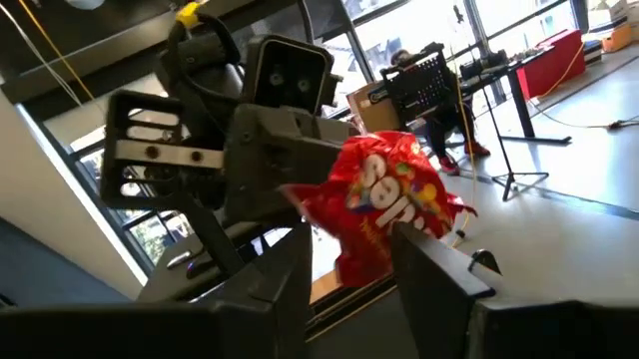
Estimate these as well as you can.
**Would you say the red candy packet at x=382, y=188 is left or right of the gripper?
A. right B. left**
A. right

